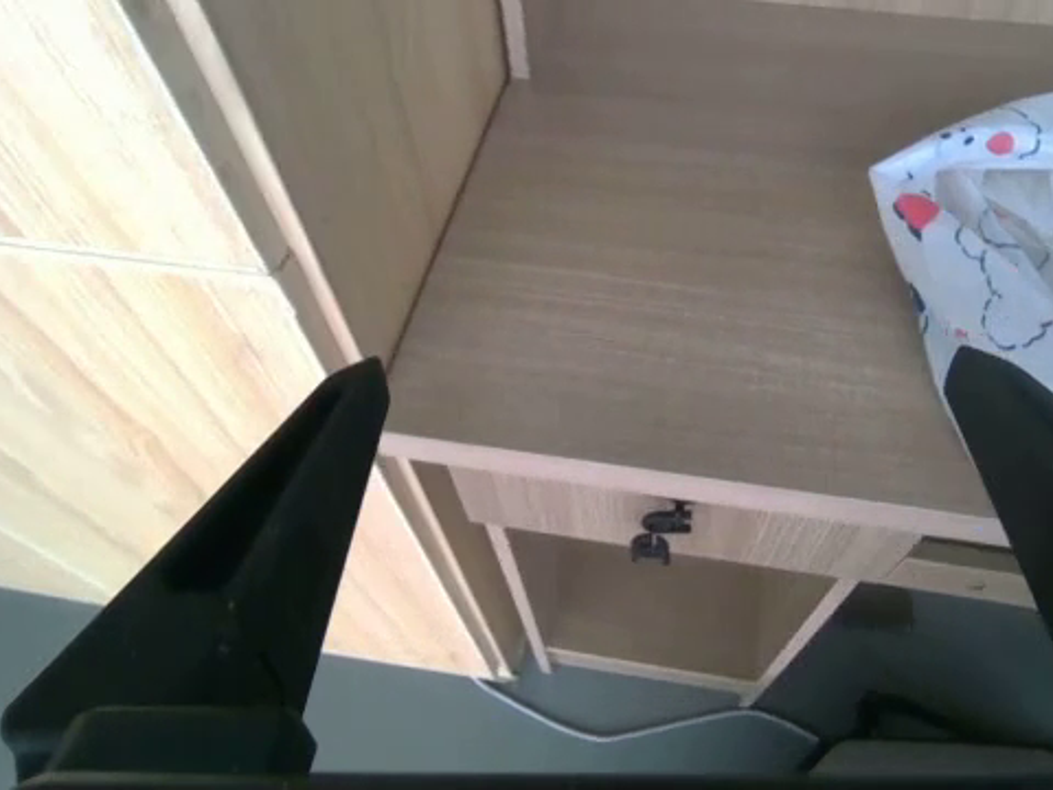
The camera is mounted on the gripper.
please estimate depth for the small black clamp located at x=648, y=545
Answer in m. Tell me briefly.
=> I'd estimate 0.442m.
